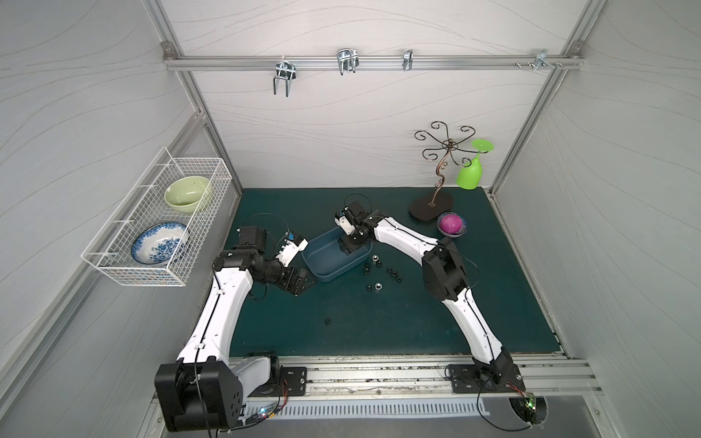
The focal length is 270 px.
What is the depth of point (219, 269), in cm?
52.9
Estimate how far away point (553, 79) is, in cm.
86.4
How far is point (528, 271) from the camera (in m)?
1.032
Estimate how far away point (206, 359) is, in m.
0.401
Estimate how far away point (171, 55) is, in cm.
77.7
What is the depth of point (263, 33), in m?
0.775
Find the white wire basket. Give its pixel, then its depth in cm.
(160, 233), 65.4 cm
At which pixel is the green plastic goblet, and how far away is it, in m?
(468, 177), 0.967 m
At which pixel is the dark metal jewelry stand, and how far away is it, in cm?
(425, 212), 113.6 cm
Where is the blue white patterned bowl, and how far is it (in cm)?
(159, 244), 65.2 cm
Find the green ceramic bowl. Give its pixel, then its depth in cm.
(184, 195), 73.2 cm
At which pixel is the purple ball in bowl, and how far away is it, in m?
(452, 225), 1.021 m
